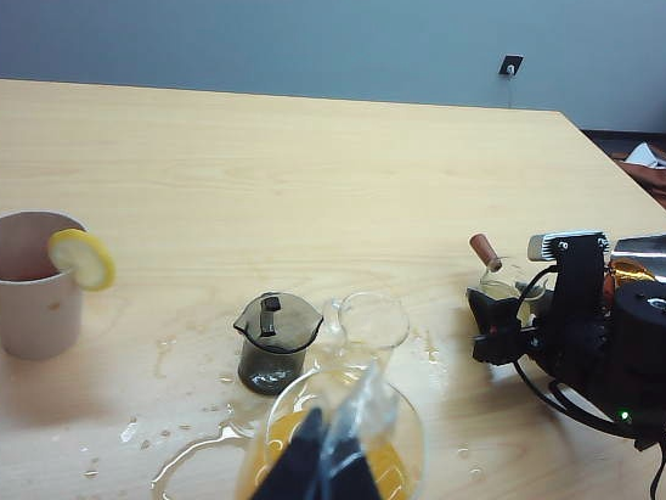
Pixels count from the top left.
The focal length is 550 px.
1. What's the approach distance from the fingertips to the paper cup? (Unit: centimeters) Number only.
22.6
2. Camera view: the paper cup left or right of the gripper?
left
